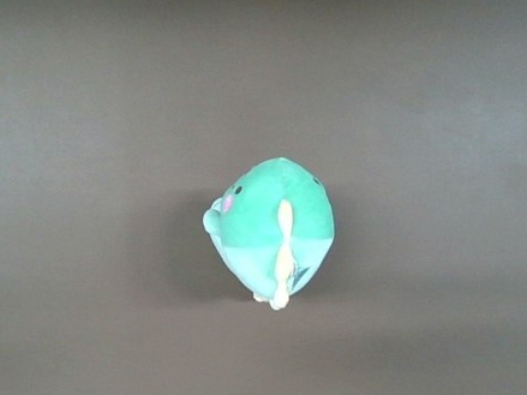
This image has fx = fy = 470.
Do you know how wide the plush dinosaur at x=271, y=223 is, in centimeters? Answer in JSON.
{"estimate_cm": 11.1}

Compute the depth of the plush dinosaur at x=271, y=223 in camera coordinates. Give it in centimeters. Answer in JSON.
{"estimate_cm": 38.8}

